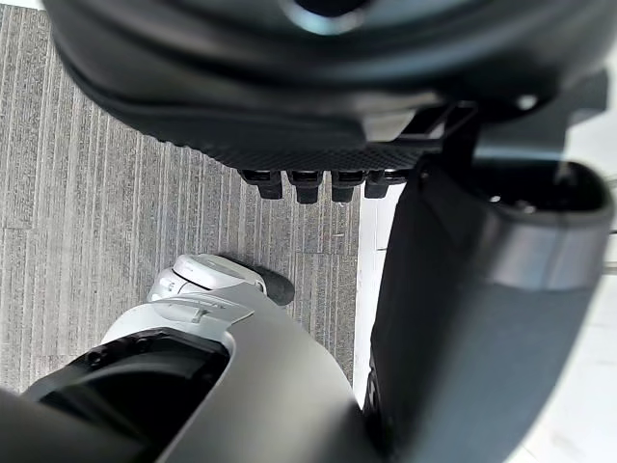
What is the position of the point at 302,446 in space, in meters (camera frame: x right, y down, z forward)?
(-0.004, 0.046, 0.066)

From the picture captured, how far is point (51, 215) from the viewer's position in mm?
512

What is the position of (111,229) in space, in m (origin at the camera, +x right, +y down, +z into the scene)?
(-0.395, -0.032, 0.540)

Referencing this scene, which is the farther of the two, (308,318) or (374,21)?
(308,318)

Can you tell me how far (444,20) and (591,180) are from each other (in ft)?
0.11

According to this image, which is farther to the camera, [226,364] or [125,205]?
[125,205]

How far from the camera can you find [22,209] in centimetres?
50.0

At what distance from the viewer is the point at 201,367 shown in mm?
99

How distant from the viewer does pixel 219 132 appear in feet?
0.19

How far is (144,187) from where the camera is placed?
1.834 feet

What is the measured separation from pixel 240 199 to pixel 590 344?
0.57 metres

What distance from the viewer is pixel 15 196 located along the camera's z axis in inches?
19.57

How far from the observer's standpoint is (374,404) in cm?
7.1

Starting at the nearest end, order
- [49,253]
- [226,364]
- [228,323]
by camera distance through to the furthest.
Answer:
[226,364] → [228,323] → [49,253]

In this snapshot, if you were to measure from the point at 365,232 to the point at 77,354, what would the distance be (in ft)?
2.01

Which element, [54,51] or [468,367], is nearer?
[468,367]

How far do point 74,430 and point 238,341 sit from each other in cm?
6.2

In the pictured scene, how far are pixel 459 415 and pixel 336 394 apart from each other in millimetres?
45

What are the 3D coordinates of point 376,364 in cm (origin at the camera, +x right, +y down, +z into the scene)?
(1.4, 3.0, 7.2)

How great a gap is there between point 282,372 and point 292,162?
0.06 metres

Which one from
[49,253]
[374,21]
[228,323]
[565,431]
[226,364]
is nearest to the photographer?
[374,21]

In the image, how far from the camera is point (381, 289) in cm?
7.3

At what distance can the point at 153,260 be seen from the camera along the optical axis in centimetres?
56.0
